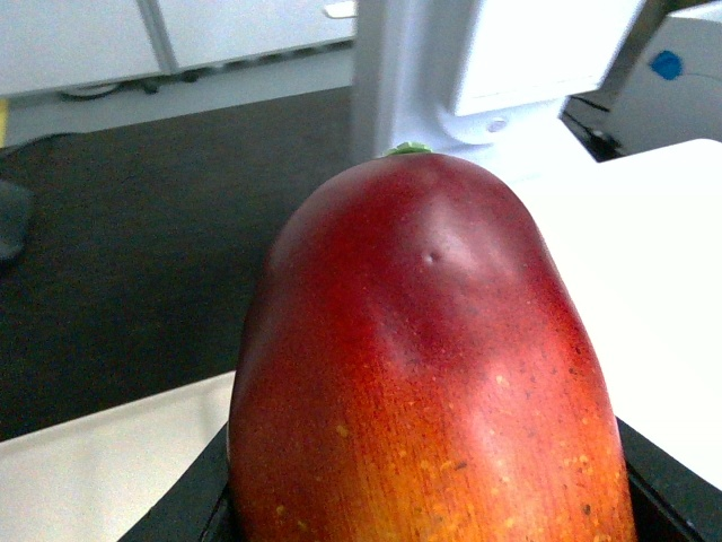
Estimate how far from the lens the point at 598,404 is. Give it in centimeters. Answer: ~6.5 centimeters.
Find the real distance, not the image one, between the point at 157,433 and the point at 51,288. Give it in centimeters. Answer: ~20.3 centimeters.
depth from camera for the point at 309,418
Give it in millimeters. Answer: ~61 millimeters.
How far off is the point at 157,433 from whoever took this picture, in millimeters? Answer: ~257 millimeters.
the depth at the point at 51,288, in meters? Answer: ~0.374 meters.
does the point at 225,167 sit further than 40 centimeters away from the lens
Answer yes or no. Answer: Yes.
